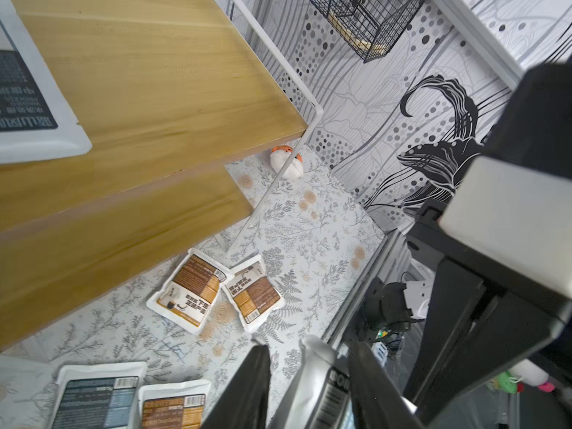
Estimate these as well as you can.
the point at (56,101) to the point at (436,252) straight line (mm): 226
front-most of the point at (527,312), the point at (314,219): point at (527,312)
the point at (56,101) distance from viewpoint (mm): 150
greater camera distance (the point at (187,262), the point at (466,155)): point at (466,155)
deeper object, the point at (436,252) vs the point at (376,315): point at (376,315)
the point at (376,315) → the point at (466,155) length (mm): 441
Euclidean distance the point at (527,312) to the point at (314,219) (mm): 567
